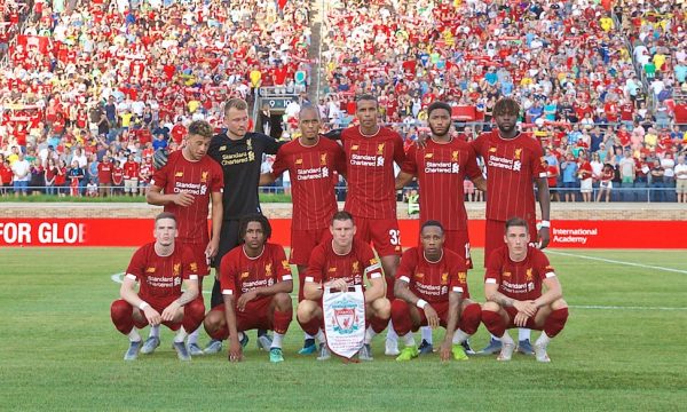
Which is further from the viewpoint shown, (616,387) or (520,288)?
(520,288)

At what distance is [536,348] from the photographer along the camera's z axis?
10477mm

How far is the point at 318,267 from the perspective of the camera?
10727mm

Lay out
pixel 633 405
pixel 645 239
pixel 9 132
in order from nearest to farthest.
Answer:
pixel 633 405
pixel 645 239
pixel 9 132

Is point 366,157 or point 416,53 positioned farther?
point 416,53

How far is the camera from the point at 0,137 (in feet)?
117

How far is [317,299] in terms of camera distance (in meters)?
10.7

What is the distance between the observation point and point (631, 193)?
31344mm

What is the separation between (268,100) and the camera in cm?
3662

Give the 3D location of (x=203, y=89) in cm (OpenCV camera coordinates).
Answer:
(-419, -347, 3738)

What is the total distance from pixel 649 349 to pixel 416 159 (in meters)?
2.71

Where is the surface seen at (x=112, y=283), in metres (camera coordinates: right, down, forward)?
(-3.47, 1.16, 18.81)

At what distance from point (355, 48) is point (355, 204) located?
92.0 ft

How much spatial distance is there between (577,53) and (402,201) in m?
9.52

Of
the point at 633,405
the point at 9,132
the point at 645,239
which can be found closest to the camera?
the point at 633,405

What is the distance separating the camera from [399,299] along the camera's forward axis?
1081cm

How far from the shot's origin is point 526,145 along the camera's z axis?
1153 cm

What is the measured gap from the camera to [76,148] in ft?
111

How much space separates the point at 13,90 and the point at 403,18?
12.4 m

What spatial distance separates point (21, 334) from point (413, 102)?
78.7ft

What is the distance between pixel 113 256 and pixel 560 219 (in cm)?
1092

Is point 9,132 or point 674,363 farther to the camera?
point 9,132

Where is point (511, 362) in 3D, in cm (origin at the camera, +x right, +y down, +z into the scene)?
(139, 130, 1039)
